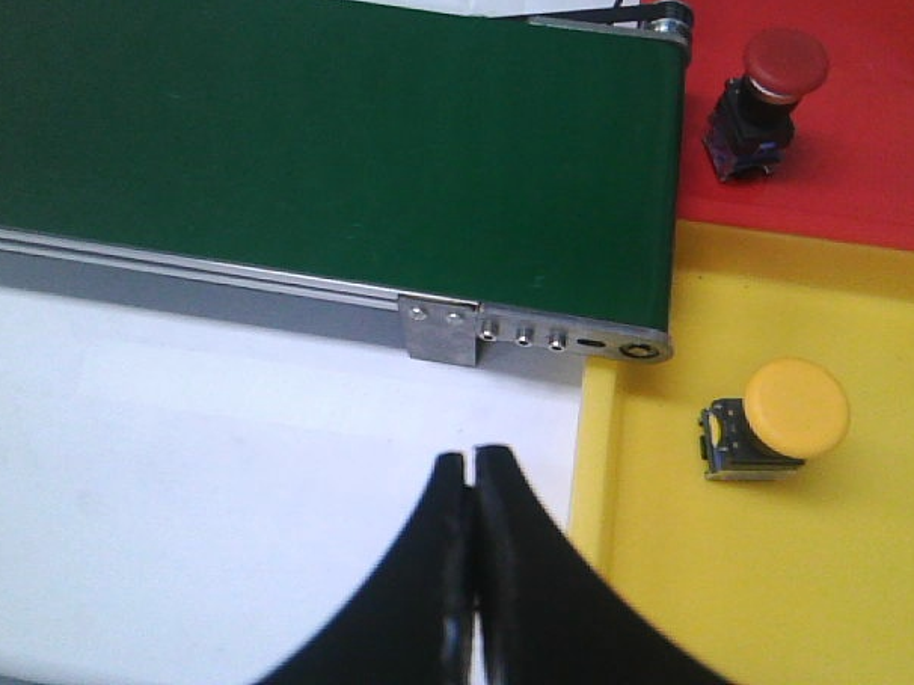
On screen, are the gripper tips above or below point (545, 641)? The gripper tips appear above point (545, 641) in the photo.
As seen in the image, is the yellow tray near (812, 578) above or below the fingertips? In the image, the yellow tray near (812, 578) is below the fingertips.
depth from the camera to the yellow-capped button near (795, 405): Roughly 27.5 cm.
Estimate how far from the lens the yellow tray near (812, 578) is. Roughly 32.4 cm.
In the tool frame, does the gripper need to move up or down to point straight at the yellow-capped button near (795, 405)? You'd move down.
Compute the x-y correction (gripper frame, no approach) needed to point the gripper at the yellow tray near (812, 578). It's 14.5 cm to the right and 15.3 cm down.
